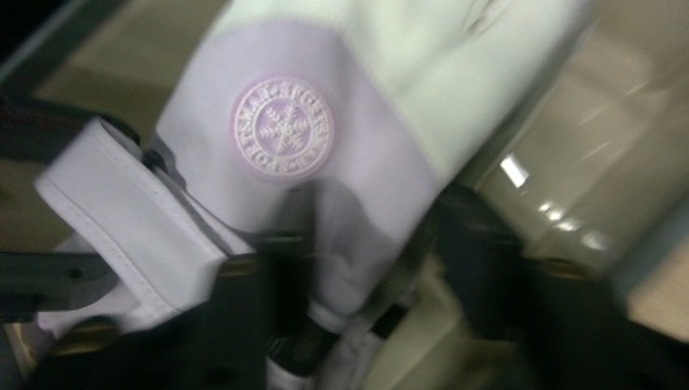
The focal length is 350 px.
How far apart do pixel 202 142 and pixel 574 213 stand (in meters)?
0.153

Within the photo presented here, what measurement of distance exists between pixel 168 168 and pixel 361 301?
60 millimetres

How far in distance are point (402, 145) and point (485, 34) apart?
38mm

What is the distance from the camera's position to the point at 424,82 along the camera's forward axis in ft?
0.298

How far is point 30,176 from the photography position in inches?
6.20

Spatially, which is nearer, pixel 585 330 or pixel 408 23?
pixel 585 330

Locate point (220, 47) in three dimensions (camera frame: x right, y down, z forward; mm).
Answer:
(-31, -37, 88)

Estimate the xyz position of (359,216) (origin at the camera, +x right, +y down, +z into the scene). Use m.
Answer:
(0.004, 0.006, 0.091)

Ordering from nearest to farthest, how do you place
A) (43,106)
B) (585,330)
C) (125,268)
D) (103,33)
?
1. (585,330)
2. (125,268)
3. (43,106)
4. (103,33)

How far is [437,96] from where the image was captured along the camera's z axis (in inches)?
3.57

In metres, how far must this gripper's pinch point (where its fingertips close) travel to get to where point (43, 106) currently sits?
0.113

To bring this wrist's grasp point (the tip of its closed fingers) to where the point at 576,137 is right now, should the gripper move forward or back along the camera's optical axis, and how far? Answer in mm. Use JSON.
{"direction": "forward", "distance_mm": 51}

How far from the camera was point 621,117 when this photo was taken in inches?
6.38

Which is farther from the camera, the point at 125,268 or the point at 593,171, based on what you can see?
the point at 593,171

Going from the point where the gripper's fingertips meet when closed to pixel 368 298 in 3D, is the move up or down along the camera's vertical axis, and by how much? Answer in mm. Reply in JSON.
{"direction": "down", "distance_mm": 21}

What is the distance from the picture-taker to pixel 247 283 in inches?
2.43

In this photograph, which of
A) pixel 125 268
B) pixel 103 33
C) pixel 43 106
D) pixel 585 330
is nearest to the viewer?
pixel 585 330

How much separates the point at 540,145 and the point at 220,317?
0.164 m

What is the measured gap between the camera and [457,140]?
3.53 inches

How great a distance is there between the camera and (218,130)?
0.287 feet

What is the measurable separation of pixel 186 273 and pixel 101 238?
2.1 cm

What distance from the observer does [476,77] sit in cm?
9.2

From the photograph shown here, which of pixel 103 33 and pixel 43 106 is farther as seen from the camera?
pixel 103 33

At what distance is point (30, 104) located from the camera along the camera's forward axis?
4.44 inches

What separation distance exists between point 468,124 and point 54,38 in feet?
0.535

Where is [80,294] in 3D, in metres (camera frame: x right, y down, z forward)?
(-0.064, 0.024, 0.085)

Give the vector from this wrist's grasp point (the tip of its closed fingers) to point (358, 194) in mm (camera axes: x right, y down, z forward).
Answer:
(-5, -7, -22)
